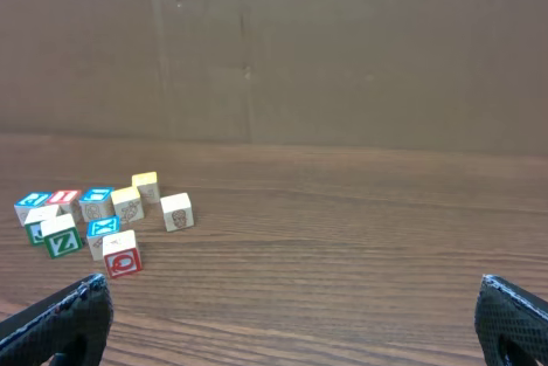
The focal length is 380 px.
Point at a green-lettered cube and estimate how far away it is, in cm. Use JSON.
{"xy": [59, 230], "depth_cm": 38.7}
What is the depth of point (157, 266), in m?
0.379
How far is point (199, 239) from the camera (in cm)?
41.8
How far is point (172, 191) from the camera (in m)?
0.516
